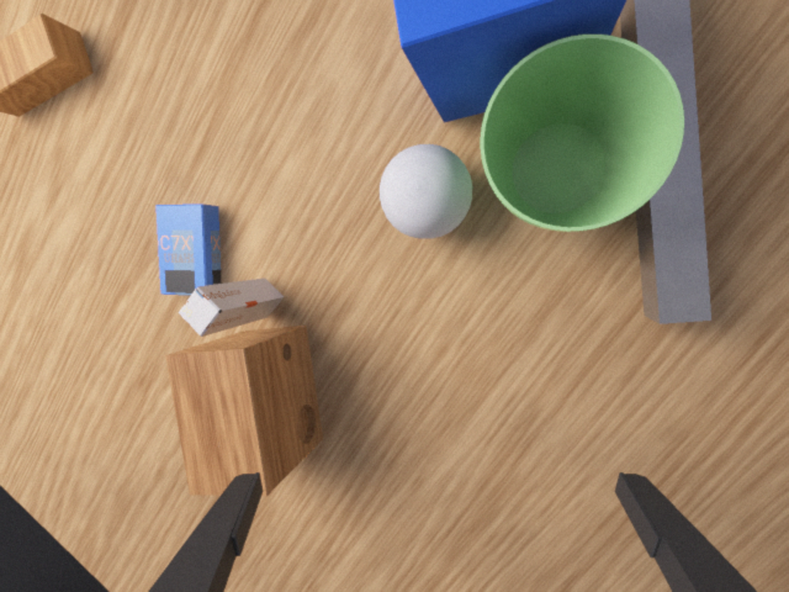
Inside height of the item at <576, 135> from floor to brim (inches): 2.5 inches
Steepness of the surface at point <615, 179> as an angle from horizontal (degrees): 76 degrees
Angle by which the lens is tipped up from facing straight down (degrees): 16 degrees
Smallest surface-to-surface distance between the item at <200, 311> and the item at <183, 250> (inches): 0.7 inches
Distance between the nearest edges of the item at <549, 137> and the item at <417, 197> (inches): 0.5 inches
